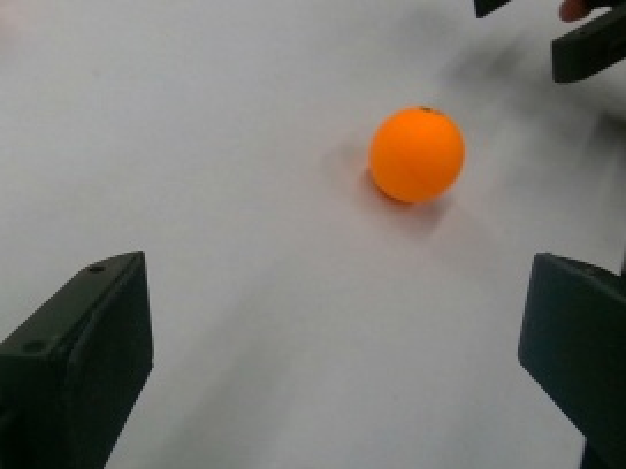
Input: Would you mind estimating how wide the orange ball @ x=420, y=143 is (mm)? Leave out the unit.
Output: 38
